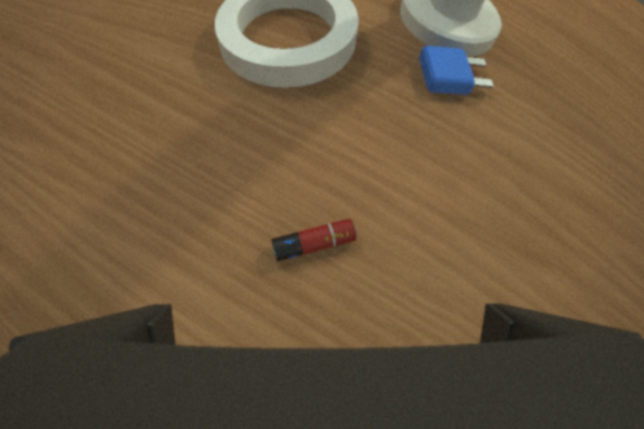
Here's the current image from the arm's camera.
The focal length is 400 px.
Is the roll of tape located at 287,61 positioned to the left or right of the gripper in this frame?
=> left
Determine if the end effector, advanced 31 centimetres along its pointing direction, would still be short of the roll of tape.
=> no
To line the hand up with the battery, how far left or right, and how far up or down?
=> left by 0.3 centimetres, up by 1.0 centimetres
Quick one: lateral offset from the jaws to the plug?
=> right by 10.1 centimetres
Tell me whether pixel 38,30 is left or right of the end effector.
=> left
